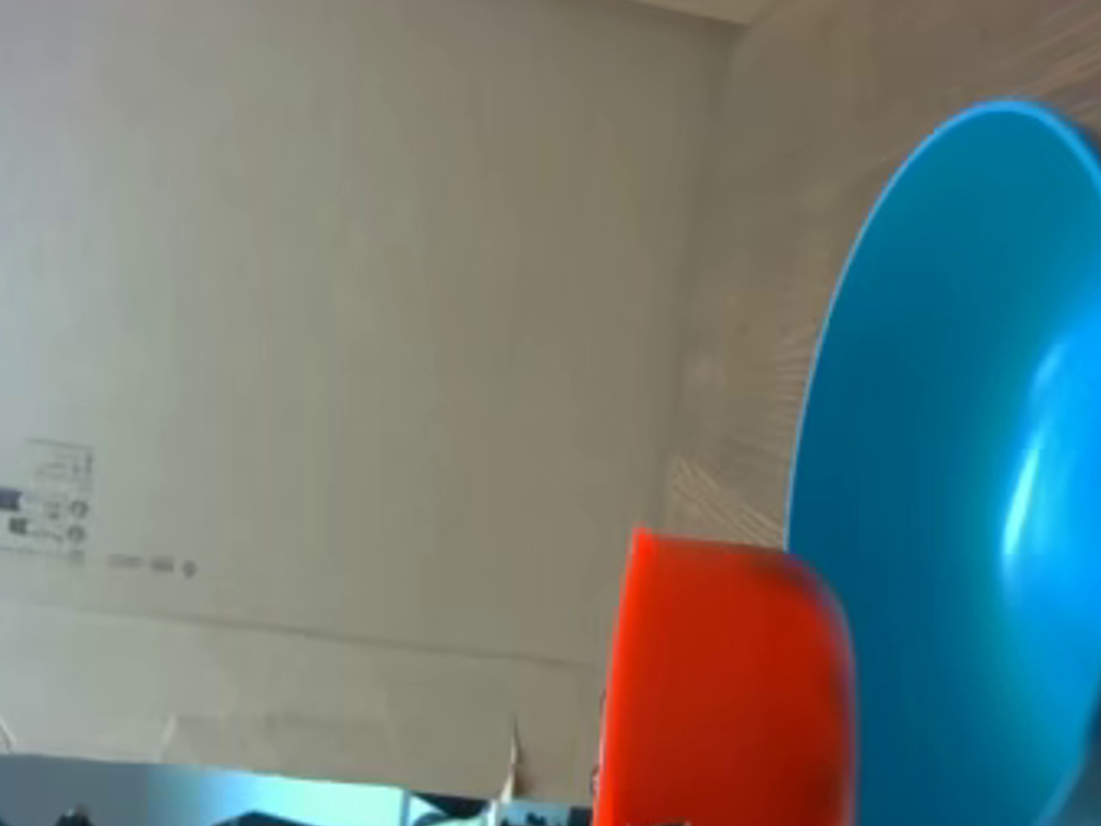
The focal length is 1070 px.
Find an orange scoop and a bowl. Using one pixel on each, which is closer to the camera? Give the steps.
Orange scoop: pixel (725, 758), depth ≈ 11.5 cm
Bowl: pixel (1089, 503), depth ≈ 28.1 cm
Compare the depths: 11.5 < 28.1
Closer to the camera: orange scoop
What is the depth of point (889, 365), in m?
0.31
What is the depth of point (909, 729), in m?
0.28
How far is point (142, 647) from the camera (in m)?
1.06
